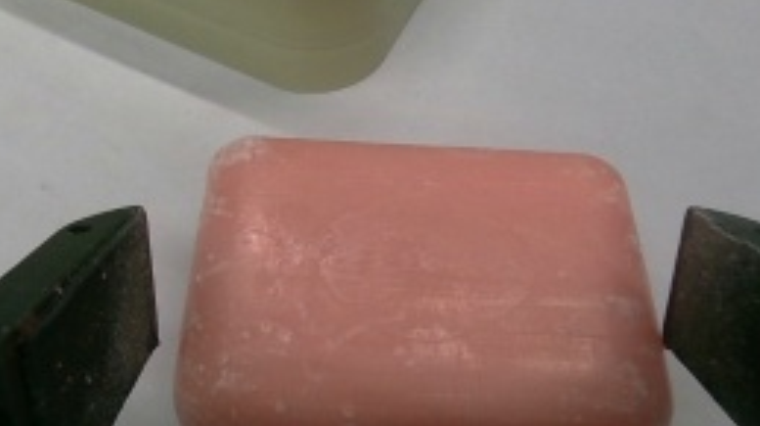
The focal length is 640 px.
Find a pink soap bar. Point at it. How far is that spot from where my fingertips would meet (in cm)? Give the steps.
Where the fingertips would meet: at (407, 254), depth ≈ 11.2 cm
Pink soap bar: at (421, 315), depth ≈ 8.3 cm
Ahead = object depth - fingertip depth = 8.3 - 11.2 = -2.9 cm
Right of the fingertips ≈ -0.1 cm
Down from the fingertips ≈ 0.6 cm
Total distance = sqrt(ahead^2 + right^2 + down^2) = sqrt((-2.9)^2 + (-0.1)^2 + 0.6^2) = 3.0 cm
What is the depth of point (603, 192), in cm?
9.4
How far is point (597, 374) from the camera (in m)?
0.09
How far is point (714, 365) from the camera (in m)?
0.09
